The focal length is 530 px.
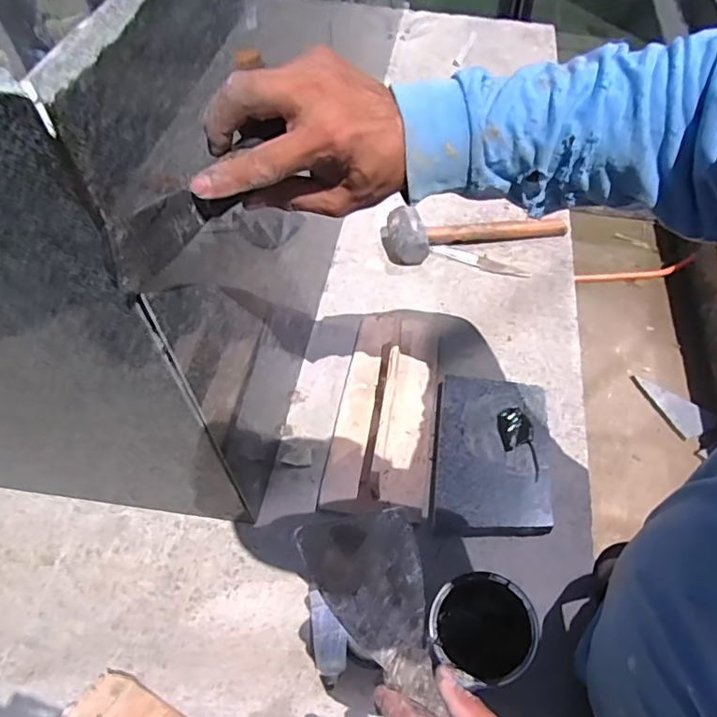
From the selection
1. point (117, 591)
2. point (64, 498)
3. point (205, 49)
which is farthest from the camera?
point (64, 498)

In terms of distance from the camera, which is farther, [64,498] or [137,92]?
[64,498]

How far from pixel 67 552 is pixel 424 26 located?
62.75 inches

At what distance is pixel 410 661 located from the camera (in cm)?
29.9

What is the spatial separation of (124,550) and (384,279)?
1.875 feet

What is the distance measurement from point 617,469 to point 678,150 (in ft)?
4.506

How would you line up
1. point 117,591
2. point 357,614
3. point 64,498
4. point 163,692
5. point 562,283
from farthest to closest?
point 562,283 > point 64,498 > point 117,591 > point 163,692 > point 357,614

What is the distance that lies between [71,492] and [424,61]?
1326 mm

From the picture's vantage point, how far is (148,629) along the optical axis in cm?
58.0

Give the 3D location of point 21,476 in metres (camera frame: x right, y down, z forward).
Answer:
(-0.432, 0.158, 0.720)

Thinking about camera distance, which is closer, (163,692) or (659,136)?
(659,136)

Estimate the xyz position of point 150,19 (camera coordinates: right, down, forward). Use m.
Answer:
(-0.117, -0.193, 0.352)

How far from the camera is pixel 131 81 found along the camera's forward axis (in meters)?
0.338

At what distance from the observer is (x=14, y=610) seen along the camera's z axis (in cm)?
60.6

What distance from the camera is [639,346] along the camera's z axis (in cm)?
181.7

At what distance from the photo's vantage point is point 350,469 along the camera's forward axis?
68.5cm

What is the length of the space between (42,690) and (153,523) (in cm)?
19.8

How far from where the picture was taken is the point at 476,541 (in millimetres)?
630

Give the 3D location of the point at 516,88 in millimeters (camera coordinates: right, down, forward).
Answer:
(103, -169, 355)

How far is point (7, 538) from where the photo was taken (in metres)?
0.661

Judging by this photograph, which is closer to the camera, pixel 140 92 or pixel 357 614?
pixel 357 614

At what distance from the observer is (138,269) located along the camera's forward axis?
34.7 cm

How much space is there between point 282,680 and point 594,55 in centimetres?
61.2
